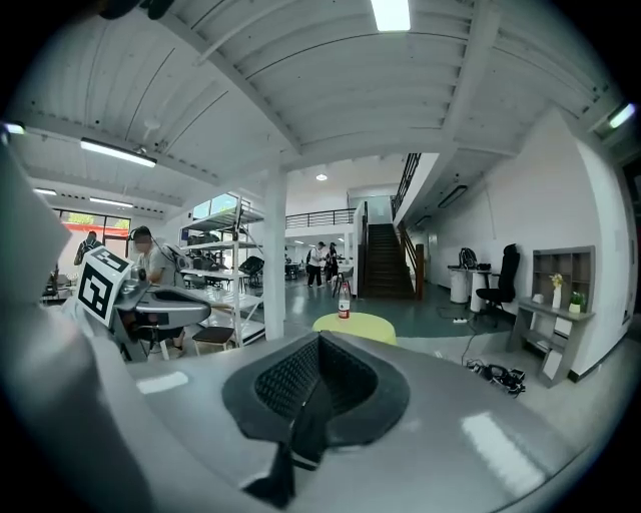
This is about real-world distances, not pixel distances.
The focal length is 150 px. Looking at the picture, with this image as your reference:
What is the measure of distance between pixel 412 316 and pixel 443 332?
697 mm

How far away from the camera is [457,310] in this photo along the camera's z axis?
7.038 feet

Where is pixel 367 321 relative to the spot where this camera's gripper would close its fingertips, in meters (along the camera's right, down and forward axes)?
(0.388, 0.487, 1.073)

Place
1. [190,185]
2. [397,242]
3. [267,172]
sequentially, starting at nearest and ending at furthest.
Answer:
[267,172] < [190,185] < [397,242]

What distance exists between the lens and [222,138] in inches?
61.12

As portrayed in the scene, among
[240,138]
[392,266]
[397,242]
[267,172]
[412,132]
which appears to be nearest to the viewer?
[412,132]

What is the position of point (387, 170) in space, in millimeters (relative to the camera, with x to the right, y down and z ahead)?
(3262, -4281, 6582)

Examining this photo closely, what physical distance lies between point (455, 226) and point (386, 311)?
3.007m

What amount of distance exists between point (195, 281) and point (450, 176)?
540.0 centimetres

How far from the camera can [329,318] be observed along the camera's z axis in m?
1.273

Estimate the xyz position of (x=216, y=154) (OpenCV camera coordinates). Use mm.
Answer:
(-1681, -1639, 1862)

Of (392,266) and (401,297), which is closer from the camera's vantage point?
(401,297)

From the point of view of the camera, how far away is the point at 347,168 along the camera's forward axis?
7.084 m

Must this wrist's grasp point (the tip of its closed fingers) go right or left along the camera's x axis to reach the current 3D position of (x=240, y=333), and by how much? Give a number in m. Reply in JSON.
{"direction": "left", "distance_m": 0.989}

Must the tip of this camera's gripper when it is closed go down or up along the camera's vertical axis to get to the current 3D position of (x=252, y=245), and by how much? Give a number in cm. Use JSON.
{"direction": "up", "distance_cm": 21.4}

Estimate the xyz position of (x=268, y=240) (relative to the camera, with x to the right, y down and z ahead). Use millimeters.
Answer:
(-735, -220, 2036)

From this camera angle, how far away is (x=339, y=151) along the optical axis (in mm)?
1745

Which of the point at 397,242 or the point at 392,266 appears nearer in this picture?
the point at 392,266

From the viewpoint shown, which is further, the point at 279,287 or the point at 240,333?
the point at 279,287

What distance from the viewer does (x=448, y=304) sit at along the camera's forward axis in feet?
8.402

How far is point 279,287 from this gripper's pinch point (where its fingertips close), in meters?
2.131

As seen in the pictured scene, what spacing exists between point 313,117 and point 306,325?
2.725 metres

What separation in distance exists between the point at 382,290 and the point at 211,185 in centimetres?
456.2

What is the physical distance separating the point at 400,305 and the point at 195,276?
4.203 meters

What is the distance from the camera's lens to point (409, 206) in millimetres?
3590

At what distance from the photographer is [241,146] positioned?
70.94 inches

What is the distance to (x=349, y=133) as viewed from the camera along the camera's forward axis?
5.440 feet
